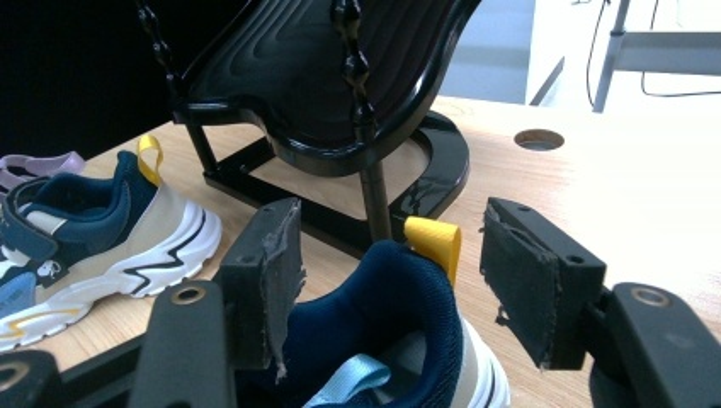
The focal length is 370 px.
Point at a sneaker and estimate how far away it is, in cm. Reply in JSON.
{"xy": [104, 237], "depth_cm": 26.0}
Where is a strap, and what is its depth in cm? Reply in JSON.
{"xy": [361, 374], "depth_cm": 16.1}
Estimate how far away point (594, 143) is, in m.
0.376
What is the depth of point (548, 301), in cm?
7.3
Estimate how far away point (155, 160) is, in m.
0.276
